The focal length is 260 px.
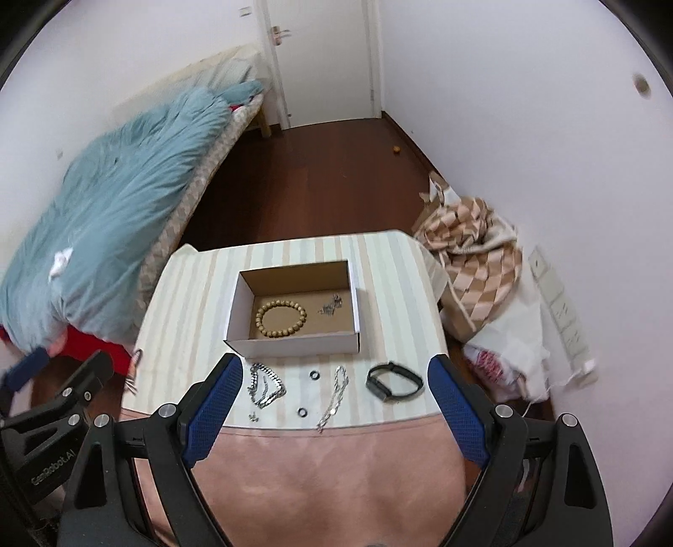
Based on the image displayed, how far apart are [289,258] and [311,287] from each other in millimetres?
96

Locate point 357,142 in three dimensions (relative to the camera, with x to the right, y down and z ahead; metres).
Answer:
(0.172, -1.090, 1.740)

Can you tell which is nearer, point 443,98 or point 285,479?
point 285,479

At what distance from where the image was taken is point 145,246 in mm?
523

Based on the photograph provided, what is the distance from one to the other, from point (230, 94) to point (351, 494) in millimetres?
2049

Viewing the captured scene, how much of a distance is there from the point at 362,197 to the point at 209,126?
84.4 centimetres

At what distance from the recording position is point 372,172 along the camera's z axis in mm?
1449

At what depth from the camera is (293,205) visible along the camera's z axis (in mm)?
1322

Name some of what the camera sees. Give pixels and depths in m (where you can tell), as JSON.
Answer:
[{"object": "thick silver chain", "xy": [265, 385]}, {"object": "tiny stud", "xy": [253, 417], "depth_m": 0.325}, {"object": "pink cloth", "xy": [328, 480], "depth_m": 0.266}, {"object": "thin silver chain", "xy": [335, 398]}, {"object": "wall sockets", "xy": [564, 312]}, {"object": "open cardboard box", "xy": [295, 343], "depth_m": 0.330}]

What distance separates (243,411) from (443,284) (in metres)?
0.483

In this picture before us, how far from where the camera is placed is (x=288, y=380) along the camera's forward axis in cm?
35.5

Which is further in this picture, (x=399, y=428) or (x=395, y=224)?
(x=395, y=224)

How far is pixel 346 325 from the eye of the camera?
1.303 feet

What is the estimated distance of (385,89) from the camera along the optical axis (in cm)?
175.2

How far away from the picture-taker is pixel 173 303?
0.459 m

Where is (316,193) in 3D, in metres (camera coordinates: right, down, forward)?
(-0.096, -0.508, 1.362)

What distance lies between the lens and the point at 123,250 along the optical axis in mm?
441

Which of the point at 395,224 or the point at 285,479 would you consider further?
the point at 395,224
